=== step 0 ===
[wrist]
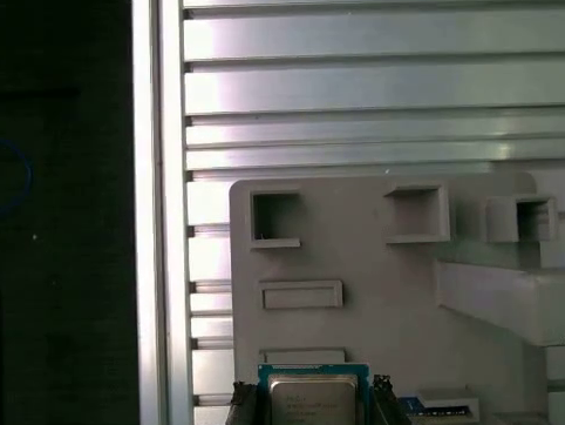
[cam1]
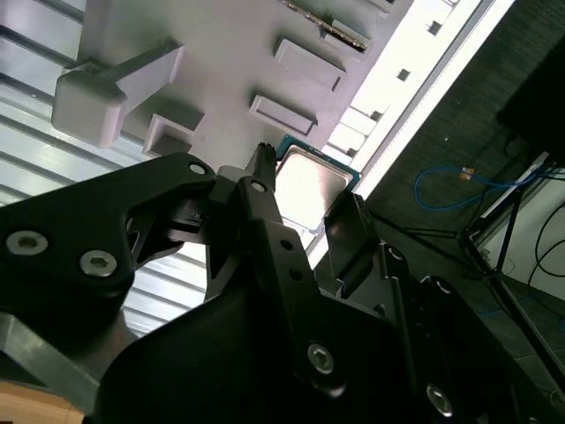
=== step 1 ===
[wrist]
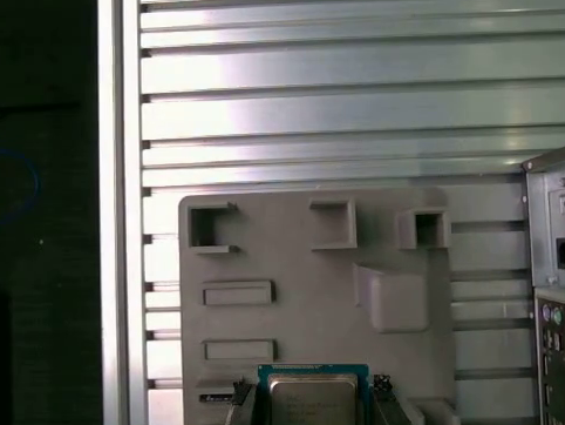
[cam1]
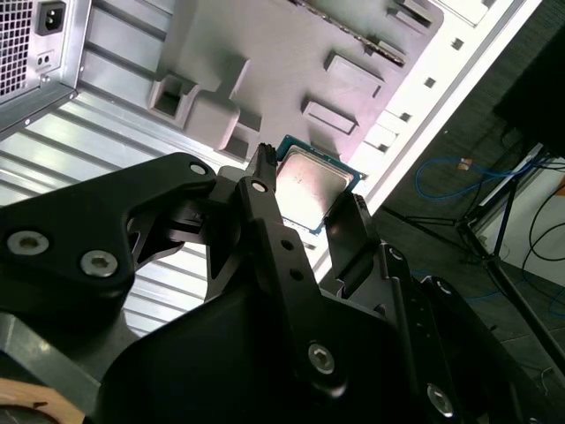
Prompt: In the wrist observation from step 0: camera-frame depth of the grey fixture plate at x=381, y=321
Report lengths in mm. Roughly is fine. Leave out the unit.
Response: 321

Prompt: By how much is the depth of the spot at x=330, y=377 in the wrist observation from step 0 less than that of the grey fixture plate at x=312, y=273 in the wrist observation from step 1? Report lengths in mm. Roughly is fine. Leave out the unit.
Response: 224

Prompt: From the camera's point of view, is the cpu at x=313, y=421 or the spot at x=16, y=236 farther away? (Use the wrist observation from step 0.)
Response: spot at x=16, y=236

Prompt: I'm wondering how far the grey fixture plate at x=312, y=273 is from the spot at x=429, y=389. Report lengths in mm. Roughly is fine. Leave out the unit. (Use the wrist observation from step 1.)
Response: 132

